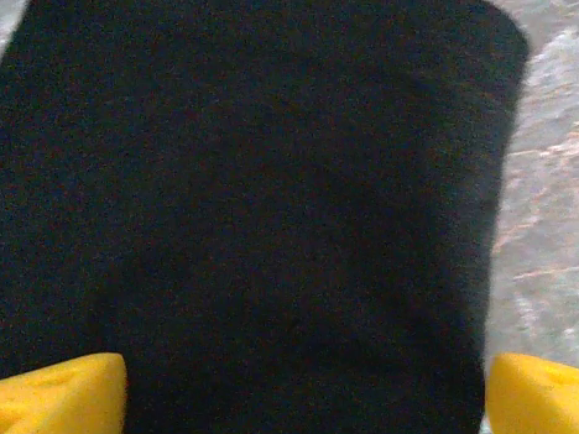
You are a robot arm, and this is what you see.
Question: i need the depth for pixel <85, 262>
Answer: ~10.5 centimeters

Question: what is distance of pixel <363, 245> to the camera
Answer: ~10.8 centimeters

Question: Quick sanity check: pixel <332, 296> more than 5 centimeters out from the camera? Reply YES or NO.
Answer: YES

Question: How far away from the viewer does pixel <392, 294> sit?
Answer: ~10.7 centimeters

Question: Work out how far pixel <233, 287> is from the camera's viewpoint.
Answer: ~10.7 centimeters

Question: Find the distance between pixel <494, 155> and the camera.
Answer: ~11.8 centimeters

Question: How much distance separates the camera from pixel <191, 195>?
Answer: ~10.8 centimeters

